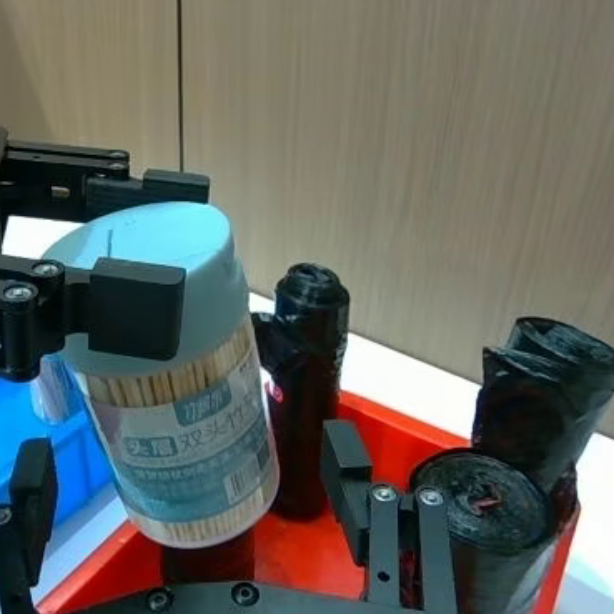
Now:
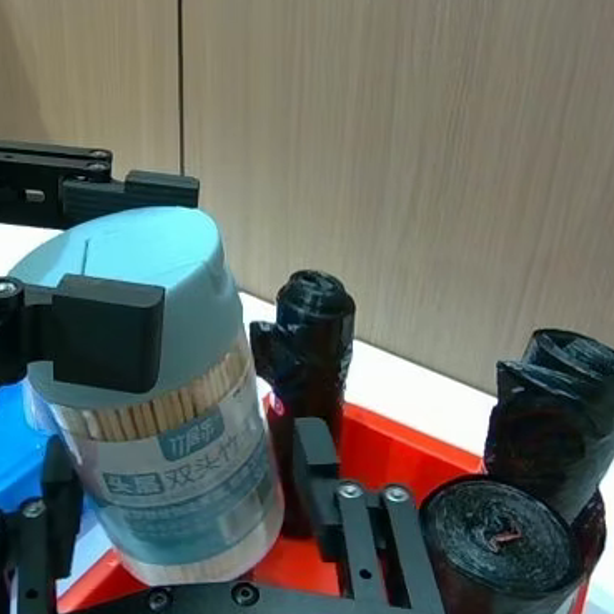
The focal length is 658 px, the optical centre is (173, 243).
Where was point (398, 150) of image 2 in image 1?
[391, 150]
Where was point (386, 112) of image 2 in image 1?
[379, 113]
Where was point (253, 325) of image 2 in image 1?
[254, 315]
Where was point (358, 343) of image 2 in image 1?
[353, 336]
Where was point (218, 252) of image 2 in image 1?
[230, 242]
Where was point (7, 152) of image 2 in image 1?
[35, 152]
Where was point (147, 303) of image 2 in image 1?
[172, 281]
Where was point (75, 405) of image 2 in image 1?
[102, 374]
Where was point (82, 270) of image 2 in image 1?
[109, 255]
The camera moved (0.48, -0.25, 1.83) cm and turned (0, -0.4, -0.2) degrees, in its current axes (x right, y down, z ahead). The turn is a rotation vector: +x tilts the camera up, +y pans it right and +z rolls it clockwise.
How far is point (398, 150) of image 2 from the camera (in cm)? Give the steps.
Match in image 1: (391, 150)
Lens distortion: small
Corrected for the turn = (391, 150) rotated by (0, 0.4, 0.2) degrees = (396, 151)
Disparity in x = 396 - 398 = -2 px, too small to triangulate
Estimated depth ≈ 49.5 cm
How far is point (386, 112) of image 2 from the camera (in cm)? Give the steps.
Match in image 1: (379, 113)
Lens distortion: small
Corrected for the turn = (379, 113) rotated by (0, 0.4, 0.2) degrees = (385, 113)
Disparity in x = 385 - 386 = -1 px, too small to triangulate
Estimated depth ≈ 49.1 cm
